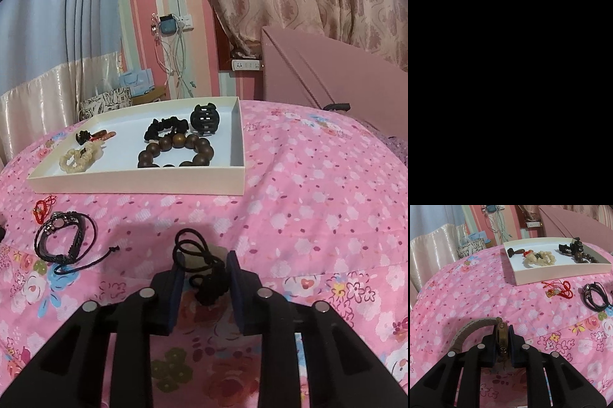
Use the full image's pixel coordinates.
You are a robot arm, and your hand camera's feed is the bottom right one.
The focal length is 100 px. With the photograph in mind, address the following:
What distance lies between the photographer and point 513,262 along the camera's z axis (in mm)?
251

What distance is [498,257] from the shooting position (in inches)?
11.48

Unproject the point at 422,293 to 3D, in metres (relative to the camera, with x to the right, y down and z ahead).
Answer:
(-0.329, -0.046, 0.243)

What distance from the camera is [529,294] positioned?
0.165 metres

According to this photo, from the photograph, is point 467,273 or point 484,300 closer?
point 484,300

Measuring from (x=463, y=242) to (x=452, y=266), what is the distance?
68.7cm

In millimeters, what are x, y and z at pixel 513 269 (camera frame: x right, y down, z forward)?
(4, -67, 165)

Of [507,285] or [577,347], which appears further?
[507,285]

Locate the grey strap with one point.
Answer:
(472, 328)

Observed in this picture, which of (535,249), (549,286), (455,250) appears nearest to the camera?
(549,286)

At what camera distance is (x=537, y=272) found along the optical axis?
164mm

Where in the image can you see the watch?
[502, 336]

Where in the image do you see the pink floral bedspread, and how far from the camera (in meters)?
(472, 292), 0.193 meters

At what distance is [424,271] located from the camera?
298 mm

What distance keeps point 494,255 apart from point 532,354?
33.9 cm

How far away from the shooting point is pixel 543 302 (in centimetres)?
14.8

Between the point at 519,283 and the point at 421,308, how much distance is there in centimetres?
27.2

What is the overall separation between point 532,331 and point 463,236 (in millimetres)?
1129

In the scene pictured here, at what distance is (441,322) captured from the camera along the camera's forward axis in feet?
0.480

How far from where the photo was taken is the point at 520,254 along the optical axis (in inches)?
11.03

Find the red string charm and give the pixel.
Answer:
(559,291)
